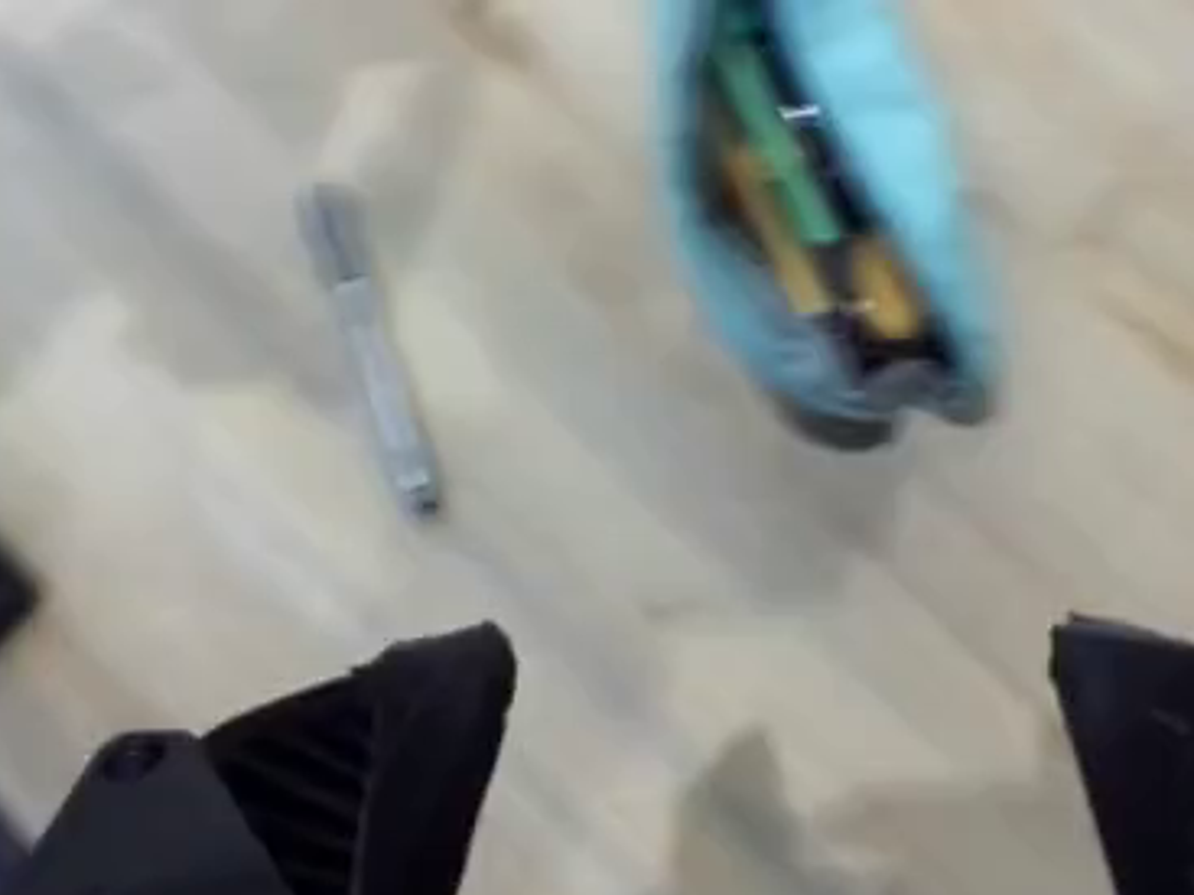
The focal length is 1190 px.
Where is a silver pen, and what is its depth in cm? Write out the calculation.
Position in the image: (330, 213)
Opposite edges: (322, 187), (417, 512)
Apparent size = sqrt((417 - 322)**2 + (512 - 187)**2) = 339 px
Physical size ~ 14.1 cm
Depth = focal length * physical size / apparent size = 1190 * 14.1 / 339 = 49.5 cm
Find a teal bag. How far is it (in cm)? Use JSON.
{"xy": [844, 50], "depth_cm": 41.0}
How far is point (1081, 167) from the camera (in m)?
0.475
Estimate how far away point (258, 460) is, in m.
0.480
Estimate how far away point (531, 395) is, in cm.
47.7
